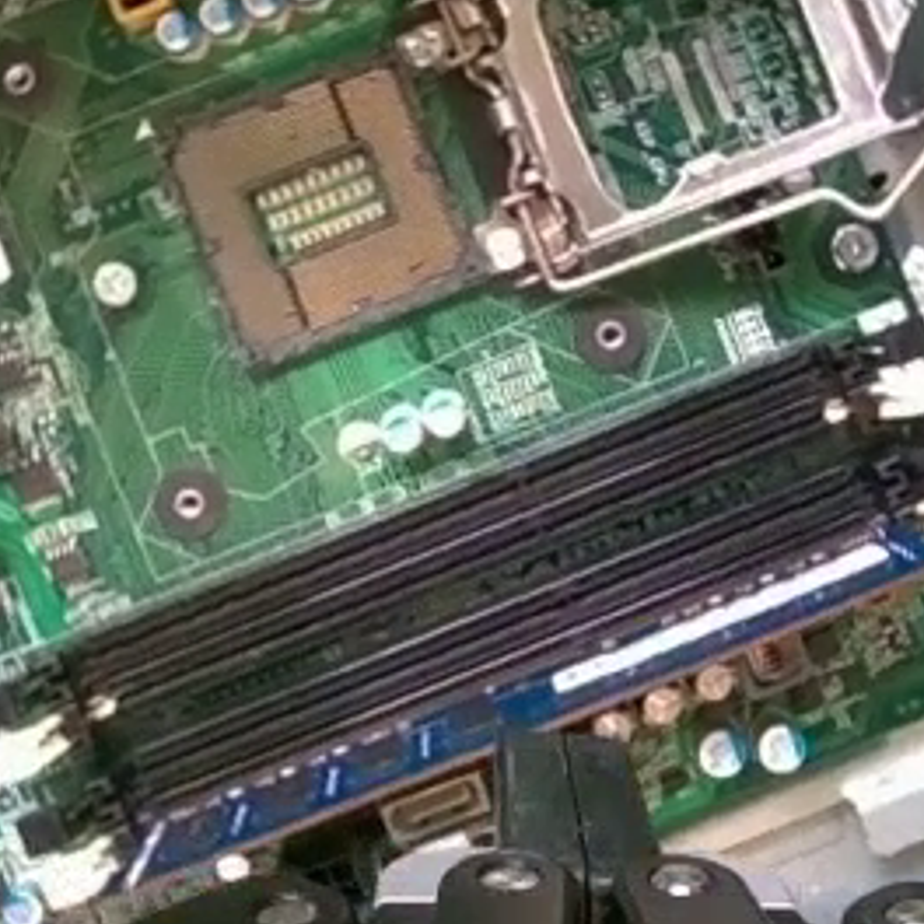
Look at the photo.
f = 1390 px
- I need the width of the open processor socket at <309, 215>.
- 4.1 centimeters.
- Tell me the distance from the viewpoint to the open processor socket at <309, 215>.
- 22.8 centimeters.
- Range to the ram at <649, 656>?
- 20.4 centimeters.
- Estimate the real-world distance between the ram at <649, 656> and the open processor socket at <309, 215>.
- 8.9 centimeters.
